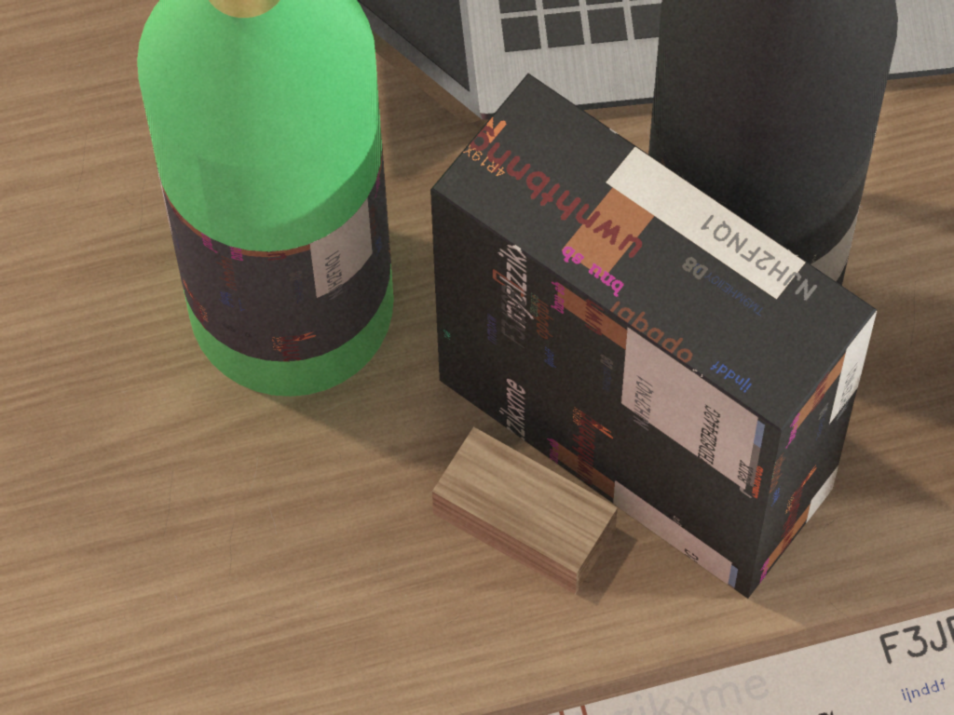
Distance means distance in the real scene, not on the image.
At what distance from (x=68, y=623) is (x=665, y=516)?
25.1cm

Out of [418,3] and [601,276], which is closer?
[601,276]

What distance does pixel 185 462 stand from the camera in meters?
1.535

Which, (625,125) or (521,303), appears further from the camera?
(625,125)

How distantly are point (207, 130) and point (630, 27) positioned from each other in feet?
1.065

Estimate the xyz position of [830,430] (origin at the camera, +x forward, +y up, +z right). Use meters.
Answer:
(1.425, -0.029, 0.138)

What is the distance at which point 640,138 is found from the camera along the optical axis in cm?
158.9

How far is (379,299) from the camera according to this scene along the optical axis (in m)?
1.511

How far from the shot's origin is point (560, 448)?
1.512 m

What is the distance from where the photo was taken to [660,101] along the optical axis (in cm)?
138.9

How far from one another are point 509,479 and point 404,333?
0.304ft

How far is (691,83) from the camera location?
4.392ft

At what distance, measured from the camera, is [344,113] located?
1331 millimetres

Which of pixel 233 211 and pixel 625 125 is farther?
pixel 625 125

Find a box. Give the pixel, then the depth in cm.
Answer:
[643, 333], 134.1 cm

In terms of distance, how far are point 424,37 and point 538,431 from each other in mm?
175

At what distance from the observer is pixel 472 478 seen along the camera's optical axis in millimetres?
1501

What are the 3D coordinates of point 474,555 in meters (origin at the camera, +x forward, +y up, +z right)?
(1.518, -0.082, -0.001)
